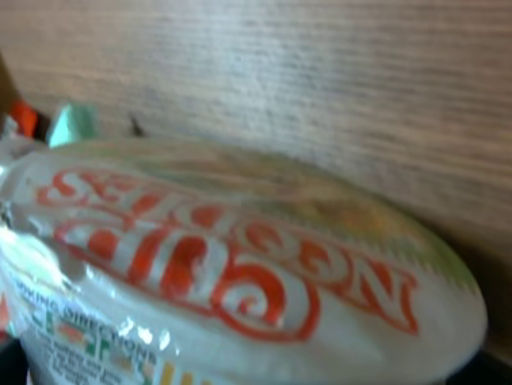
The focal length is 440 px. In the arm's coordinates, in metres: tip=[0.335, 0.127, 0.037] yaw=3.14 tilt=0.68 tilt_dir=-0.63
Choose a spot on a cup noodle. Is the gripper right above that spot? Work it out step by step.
Cup noodle: at (243, 307)
Spot straight below the gripper: (235, 363)
Offset right in the image ≈ 0.013 m
Offset up in the image ≈ 0.018 m
Image right, in the arm's axes = (cos(yaw), sin(yaw)) = (cos(3.14), sin(3.14)) = (-1.000, 0.002)
Image up, in the arm's axes = (-sin(yaw), cos(yaw)) = (-0.002, -1.000)
Move = offset right × image right + offset up × image up = 0.013 × (-1.000, 0.002) + 0.018 × (-0.002, -1.000) = (-0.013, -0.018) m
New position = tip + move = (0.335, 0.127) + (-0.013, -0.018) = (0.322, 0.109) m
Distance to move = √((-0.013)² + (-0.018)²) = 0.022 m
Lined up (within 0.02 m)? 0.022 ≥ 0.02, so no
